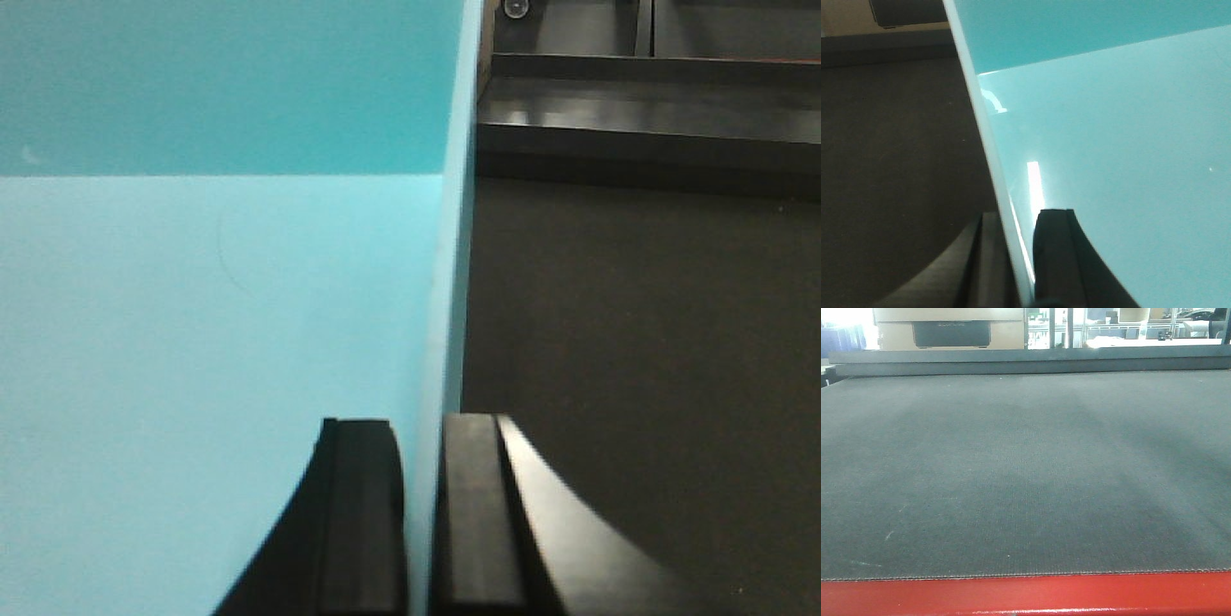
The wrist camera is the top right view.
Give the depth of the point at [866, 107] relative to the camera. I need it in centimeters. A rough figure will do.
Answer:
~74 centimeters
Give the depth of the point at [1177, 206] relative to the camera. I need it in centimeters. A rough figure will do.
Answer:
~21 centimeters
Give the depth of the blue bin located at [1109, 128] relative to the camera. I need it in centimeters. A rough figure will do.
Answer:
~22 centimeters
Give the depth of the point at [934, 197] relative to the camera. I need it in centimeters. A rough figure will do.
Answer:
~53 centimeters
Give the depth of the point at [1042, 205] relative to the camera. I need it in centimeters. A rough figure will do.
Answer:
~20 centimeters
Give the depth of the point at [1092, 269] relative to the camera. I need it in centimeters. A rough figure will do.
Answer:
~8 centimeters
